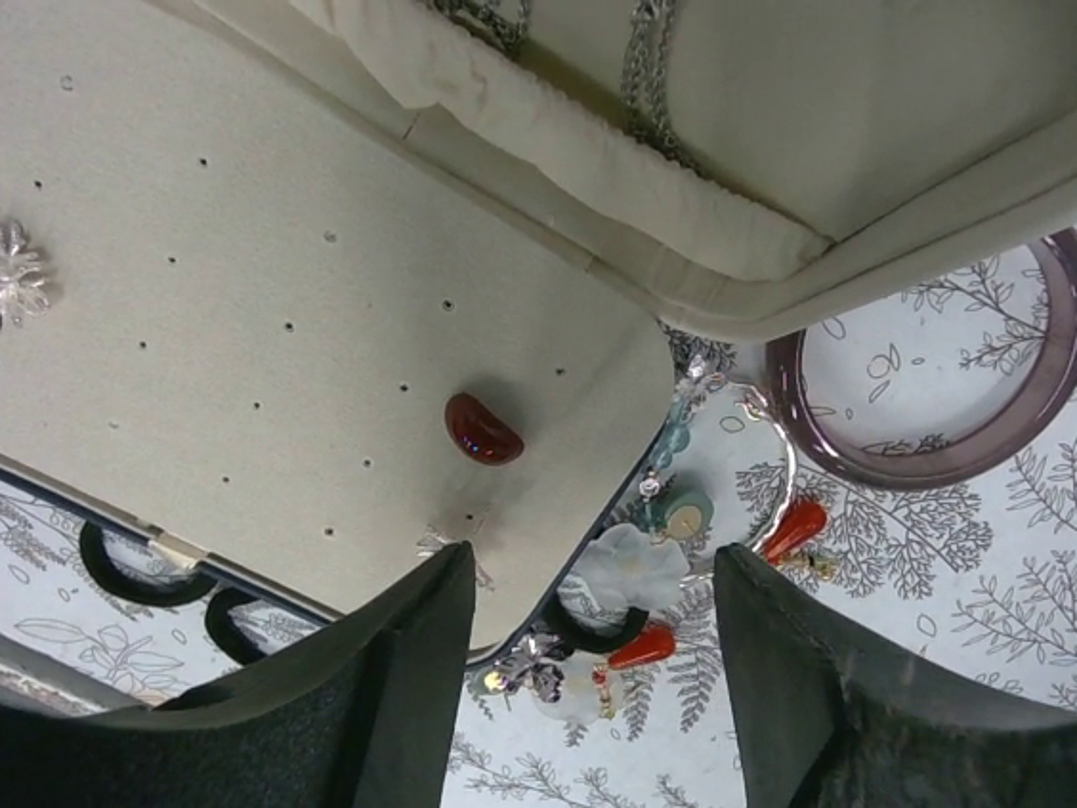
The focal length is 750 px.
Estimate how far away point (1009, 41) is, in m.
0.071
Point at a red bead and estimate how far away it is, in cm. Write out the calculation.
Location: (654, 644)
Opposite edges: (622, 670), (670, 630)
Size in the image = sqrt((670 - 622)**2 + (670 - 630)**2) = 62 px
Physical size ~ 1.9 cm
Distance from the camera = focal length * physical size / size in the image = 750 * 1.9 / 62 = 23.0 cm
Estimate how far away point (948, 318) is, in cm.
18.3
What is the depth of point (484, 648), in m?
0.190
